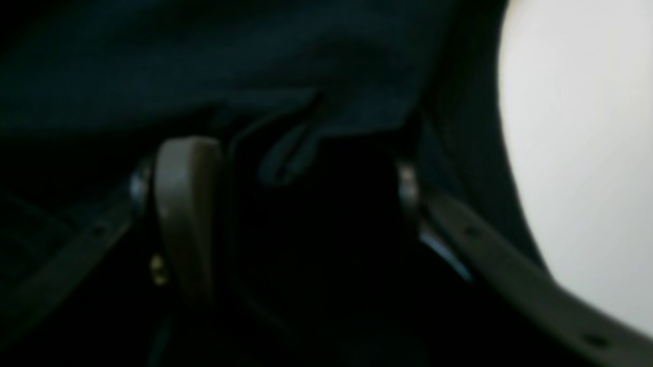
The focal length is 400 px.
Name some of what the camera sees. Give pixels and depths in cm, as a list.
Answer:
- T-shirt (185,46): 12.0 cm

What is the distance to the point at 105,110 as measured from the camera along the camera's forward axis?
0.115m

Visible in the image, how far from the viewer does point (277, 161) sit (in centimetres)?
10.5

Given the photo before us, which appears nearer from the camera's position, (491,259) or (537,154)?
(491,259)

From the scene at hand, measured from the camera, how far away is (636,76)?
0.128 meters

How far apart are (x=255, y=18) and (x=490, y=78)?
6.9 cm

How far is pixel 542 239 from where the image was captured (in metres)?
0.119

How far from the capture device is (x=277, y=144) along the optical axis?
107 mm

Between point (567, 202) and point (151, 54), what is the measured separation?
0.424ft

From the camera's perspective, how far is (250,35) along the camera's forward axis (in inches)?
4.73

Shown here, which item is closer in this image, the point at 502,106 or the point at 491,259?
the point at 491,259

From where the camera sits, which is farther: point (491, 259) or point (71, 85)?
point (71, 85)

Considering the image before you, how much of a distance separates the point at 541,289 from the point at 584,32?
0.099 metres

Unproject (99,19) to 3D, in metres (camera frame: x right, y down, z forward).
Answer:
(-0.070, -0.051, 0.120)

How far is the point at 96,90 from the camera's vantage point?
117 millimetres

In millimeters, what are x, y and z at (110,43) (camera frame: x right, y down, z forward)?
(-67, -43, 120)

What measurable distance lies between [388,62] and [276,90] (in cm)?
3.2

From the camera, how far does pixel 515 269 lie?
0.229ft
